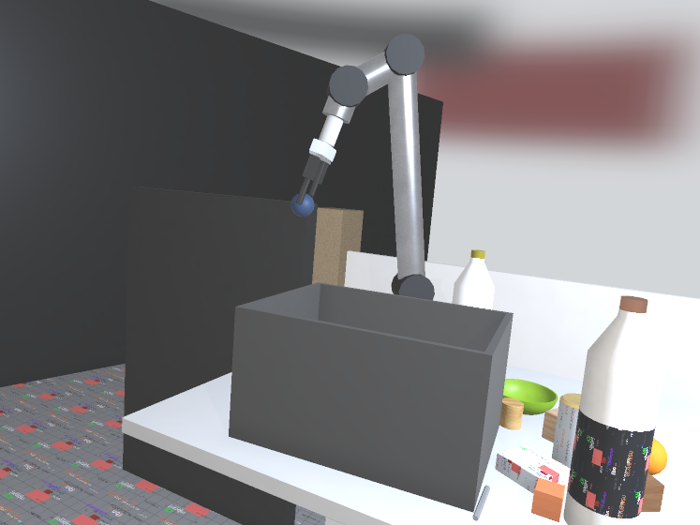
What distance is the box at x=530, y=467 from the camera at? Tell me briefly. Close to 768 mm.
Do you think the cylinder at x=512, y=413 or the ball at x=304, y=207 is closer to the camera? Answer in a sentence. It's the cylinder.
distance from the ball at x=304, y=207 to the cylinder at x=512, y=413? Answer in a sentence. They're about 636 mm apart.
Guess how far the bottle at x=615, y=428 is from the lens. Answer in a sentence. It's roughly 628 mm from the lens.
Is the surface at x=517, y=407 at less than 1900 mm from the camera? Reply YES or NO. YES
